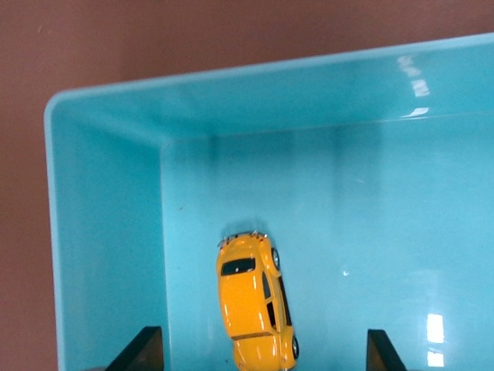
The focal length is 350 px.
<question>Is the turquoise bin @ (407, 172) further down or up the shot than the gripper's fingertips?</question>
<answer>up</answer>
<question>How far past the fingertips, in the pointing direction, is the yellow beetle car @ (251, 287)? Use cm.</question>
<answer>about 6.9 cm</answer>
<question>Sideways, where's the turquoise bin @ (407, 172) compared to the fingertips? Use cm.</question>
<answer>right by 9.3 cm</answer>
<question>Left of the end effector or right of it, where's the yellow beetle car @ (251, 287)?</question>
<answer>left</answer>
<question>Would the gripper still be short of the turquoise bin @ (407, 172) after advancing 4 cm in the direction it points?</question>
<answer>yes</answer>
